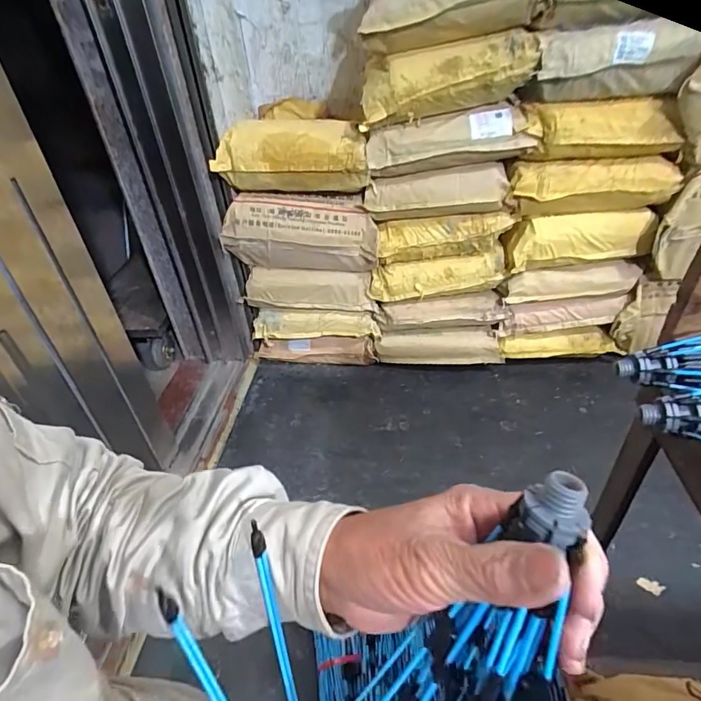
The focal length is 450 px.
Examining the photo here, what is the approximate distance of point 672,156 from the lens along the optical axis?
1.174 metres

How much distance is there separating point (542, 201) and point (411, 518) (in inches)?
48.07

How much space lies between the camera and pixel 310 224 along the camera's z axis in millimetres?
1285

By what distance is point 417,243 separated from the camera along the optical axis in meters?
1.327

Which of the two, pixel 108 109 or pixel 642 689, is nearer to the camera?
pixel 642 689

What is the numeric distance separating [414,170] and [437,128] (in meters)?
0.113

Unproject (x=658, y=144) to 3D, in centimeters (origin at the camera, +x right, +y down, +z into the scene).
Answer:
(76.2, -51.1, 110.3)

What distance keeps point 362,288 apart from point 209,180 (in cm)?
53.3

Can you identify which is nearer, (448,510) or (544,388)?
(448,510)

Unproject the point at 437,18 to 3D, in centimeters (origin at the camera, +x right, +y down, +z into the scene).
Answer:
(20.0, -75.7, 101.5)

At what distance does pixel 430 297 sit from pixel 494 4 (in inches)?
28.73

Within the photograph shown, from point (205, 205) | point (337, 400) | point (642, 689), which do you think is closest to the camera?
point (642, 689)

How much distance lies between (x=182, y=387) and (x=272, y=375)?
0.293m

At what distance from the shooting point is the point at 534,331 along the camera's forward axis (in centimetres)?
140.3

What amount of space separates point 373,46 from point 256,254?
2.035ft

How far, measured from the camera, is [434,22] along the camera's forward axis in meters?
1.034

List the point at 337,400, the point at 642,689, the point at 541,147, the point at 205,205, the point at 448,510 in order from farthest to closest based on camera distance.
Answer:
the point at 337,400 → the point at 205,205 → the point at 541,147 → the point at 642,689 → the point at 448,510

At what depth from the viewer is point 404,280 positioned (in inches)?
53.67

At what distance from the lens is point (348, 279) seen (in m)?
1.377

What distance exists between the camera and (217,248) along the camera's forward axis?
4.465 feet

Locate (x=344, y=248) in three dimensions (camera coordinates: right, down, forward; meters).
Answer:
(-0.018, -0.301, 1.314)

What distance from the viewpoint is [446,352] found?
1462 millimetres
